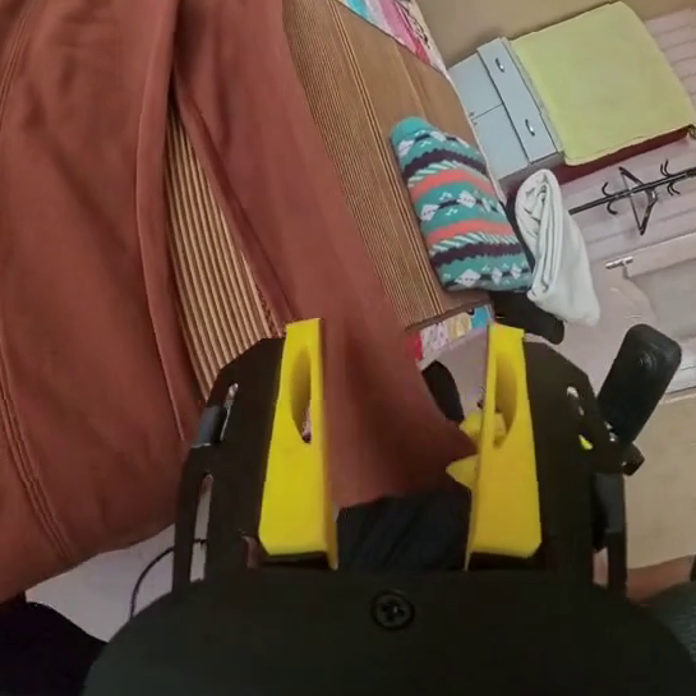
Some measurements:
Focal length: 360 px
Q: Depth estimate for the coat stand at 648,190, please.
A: 1.87 m
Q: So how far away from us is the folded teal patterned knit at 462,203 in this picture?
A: 0.71 m
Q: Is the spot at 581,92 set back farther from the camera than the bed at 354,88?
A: yep
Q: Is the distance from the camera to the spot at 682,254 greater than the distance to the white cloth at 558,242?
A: yep
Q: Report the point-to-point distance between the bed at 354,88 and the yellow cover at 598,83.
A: 2.32 m
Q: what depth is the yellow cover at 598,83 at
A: 1.67 m
